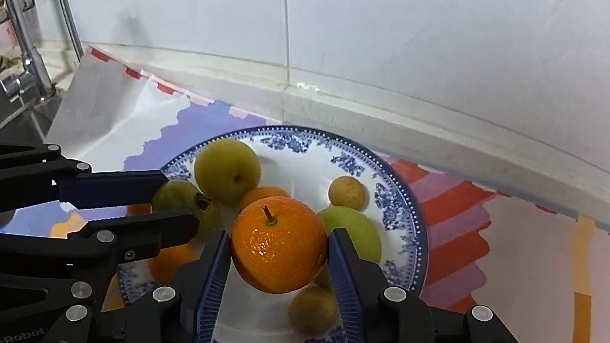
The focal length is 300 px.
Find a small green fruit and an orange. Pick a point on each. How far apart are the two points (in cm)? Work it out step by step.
Small green fruit: at (226, 165), depth: about 20.5 cm
Orange: at (278, 239), depth: about 10.4 cm
Offset in the image plane: about 4.2 cm
Depth offset = 20.5 - 10.4 = 10.1 cm
Total distance = sqrt(offset in the image plane^2 + depth offset^2) = sqrt(4.2^2 + 10.1^2) = 10.9 cm
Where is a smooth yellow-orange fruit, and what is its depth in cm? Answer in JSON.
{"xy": [163, 266], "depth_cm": 16.5}
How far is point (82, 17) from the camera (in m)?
0.397
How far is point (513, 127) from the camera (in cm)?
18.7
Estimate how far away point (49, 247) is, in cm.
7.8
